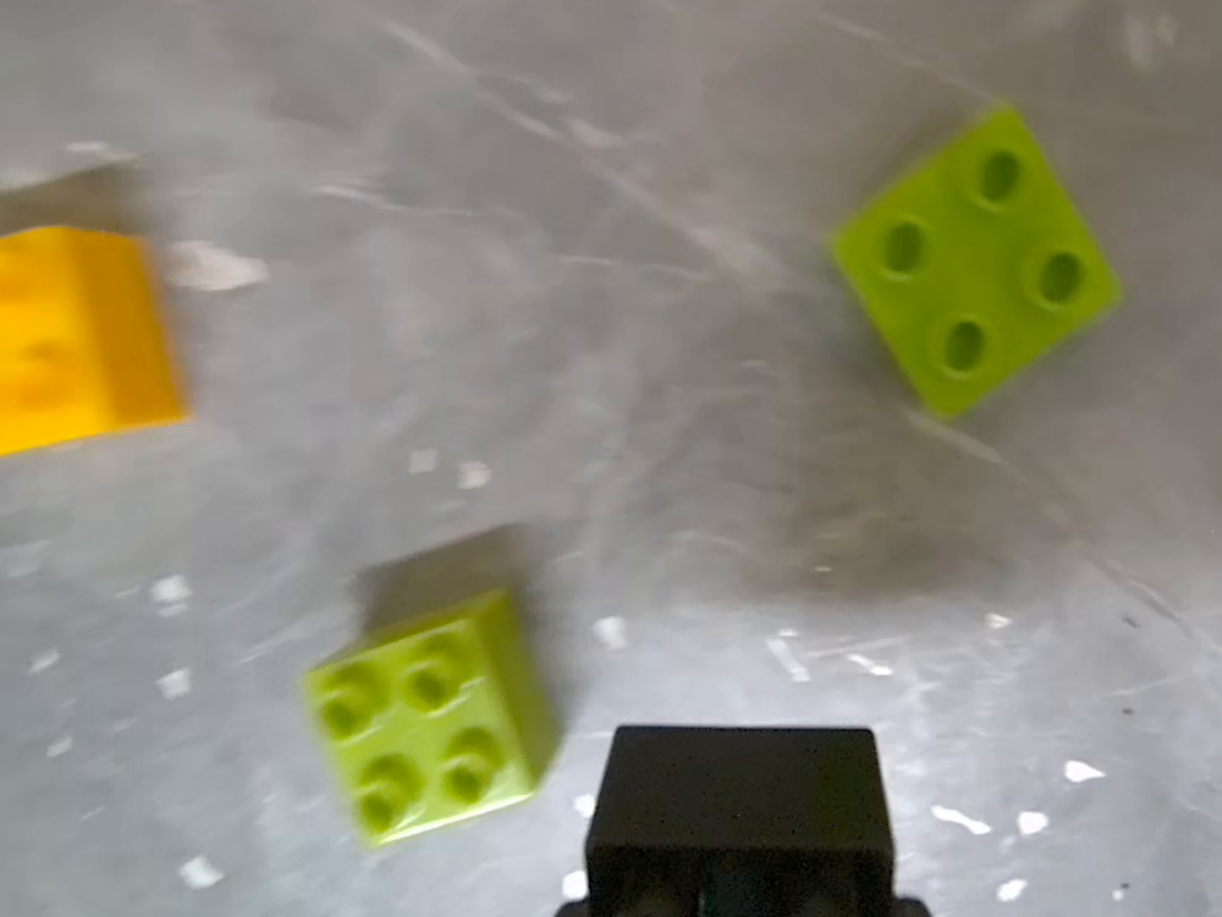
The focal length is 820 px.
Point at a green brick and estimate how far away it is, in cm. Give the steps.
Pixel: (974, 265)
Edge pixels: (911, 170), (1039, 357)
Span in the image = sqrt((1039 - 911)**2 + (357 - 170)**2) = 227 px
Physical span ~ 3.1 cm
Depth = focal length * physical span / span in the image = 820 * 3.1 / 227 = 11.2 cm
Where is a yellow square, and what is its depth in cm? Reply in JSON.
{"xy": [21, 322], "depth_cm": 13.1}
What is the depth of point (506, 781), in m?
0.138
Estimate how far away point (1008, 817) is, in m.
0.153
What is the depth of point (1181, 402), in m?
0.140
